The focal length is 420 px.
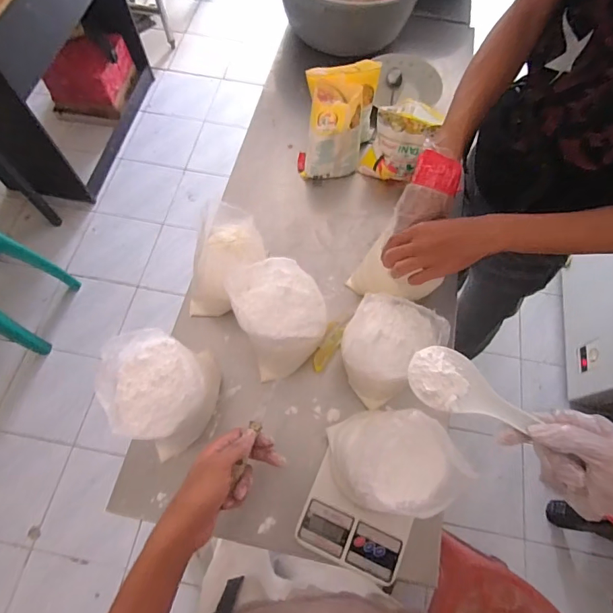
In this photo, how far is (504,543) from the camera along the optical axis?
135.7 cm

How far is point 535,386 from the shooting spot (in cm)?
154.5

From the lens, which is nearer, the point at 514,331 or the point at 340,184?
the point at 340,184

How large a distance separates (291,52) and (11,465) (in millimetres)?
1536

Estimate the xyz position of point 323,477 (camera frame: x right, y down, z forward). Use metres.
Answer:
(0.027, 0.255, 0.638)

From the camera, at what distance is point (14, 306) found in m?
1.545

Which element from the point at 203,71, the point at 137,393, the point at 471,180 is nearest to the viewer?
the point at 137,393

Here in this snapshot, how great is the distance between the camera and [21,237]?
1.854m

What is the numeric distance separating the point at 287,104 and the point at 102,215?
1185 mm

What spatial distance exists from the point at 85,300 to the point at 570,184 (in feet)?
5.342

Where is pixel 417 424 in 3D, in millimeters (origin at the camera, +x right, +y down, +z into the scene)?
(150, 156, 566)

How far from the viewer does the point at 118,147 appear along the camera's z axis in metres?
1.958

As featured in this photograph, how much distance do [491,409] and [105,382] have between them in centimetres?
45.3

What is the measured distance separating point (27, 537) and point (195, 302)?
114.1 cm

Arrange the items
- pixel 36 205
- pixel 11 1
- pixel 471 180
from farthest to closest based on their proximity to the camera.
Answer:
pixel 36 205, pixel 11 1, pixel 471 180

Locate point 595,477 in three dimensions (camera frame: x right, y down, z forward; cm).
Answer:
(24.4, 14.3, 35.3)

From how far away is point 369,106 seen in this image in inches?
33.32

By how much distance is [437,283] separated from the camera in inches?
26.75

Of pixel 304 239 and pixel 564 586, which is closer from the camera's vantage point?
pixel 304 239

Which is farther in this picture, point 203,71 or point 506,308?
point 203,71

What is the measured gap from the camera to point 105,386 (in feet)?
1.763

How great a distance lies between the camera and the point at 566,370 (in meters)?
1.502

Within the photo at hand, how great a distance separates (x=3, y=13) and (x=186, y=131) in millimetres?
852
